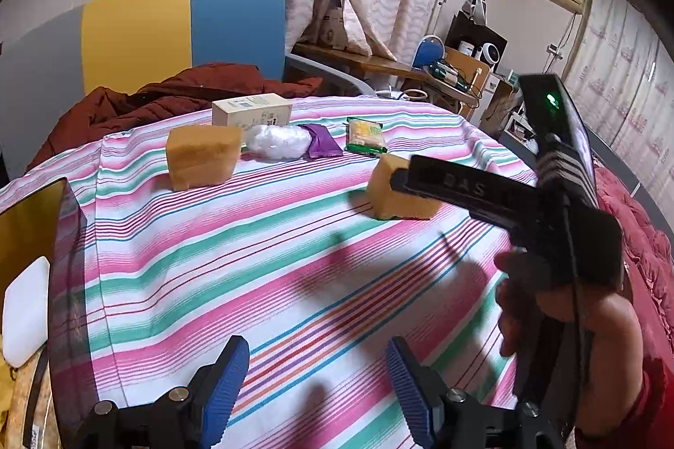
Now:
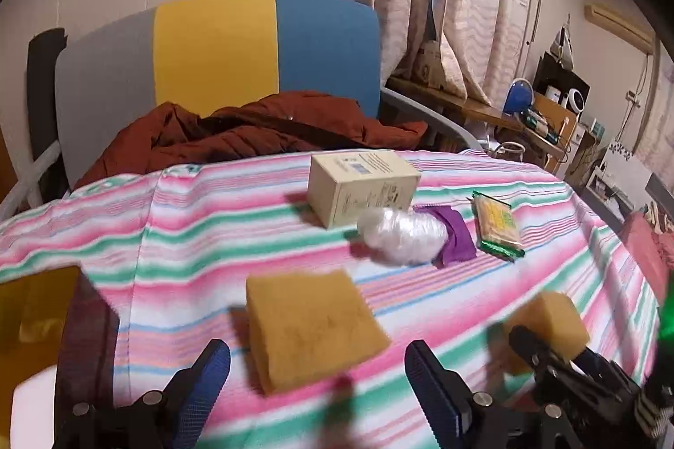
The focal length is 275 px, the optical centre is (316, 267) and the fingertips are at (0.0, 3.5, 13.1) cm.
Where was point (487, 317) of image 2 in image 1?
[348, 186]
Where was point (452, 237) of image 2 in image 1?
[315, 140]
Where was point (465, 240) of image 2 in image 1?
[328, 142]
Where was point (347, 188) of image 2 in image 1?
[235, 116]
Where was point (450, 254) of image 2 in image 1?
[315, 151]
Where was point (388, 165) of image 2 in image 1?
[267, 101]
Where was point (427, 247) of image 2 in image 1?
[294, 145]
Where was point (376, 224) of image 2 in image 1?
[255, 135]
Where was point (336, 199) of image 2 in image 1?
[229, 125]
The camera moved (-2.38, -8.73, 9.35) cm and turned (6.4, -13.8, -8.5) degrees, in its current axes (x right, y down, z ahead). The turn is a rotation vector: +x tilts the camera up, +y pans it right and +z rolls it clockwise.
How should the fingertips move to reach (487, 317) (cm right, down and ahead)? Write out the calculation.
Match in image 1: (348, 186)
Lens distortion: too large to triangulate
Depth by eye ~ 19.0 cm
Right of the camera ~ 13.9 cm
Down from the camera ~ 4.0 cm
From the fingertips = (right, down, depth) - fingertips = (13.9, 4.0, 19.0) - (0.0, 3.5, 13.1) = (13.9, 0.5, 5.9) cm
Between the fingers? no
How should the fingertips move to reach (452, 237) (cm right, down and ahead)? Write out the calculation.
Match in image 1: (315, 140)
Lens distortion: too large to triangulate
Depth by eye ~ 21.6 cm
Right of the camera ~ 11.7 cm
Down from the camera ~ -2.6 cm
From the fingertips = (right, down, depth) - fingertips = (11.7, -2.6, 21.6) - (0.0, 3.5, 13.1) = (11.7, -6.1, 8.5) cm
Between the fingers? no
